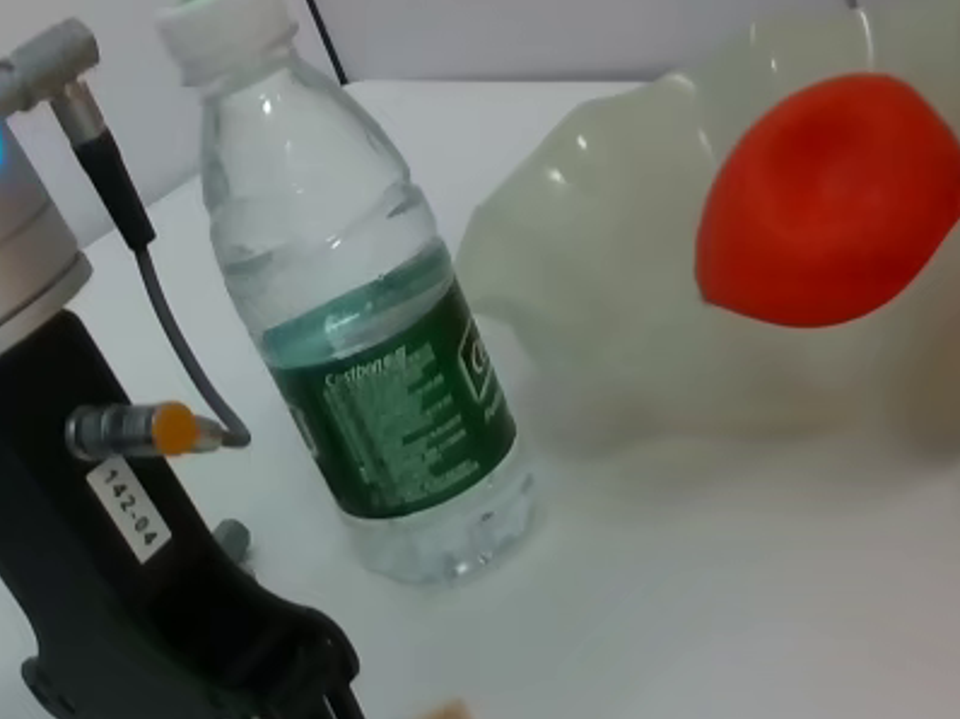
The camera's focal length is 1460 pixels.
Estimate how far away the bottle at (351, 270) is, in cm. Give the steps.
True size ≈ 5.8 cm
Opposite edges: (244, 323), (434, 230)
Size in the image = sqrt((434 - 244)^2 + (323 - 230)^2) = 212 px
Distance from the camera = focal length * true size / size in the image = 1460 * 5.8 / 212 = 39.9 cm
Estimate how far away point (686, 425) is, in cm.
45.0
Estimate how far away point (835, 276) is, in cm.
41.5
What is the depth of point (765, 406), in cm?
42.1
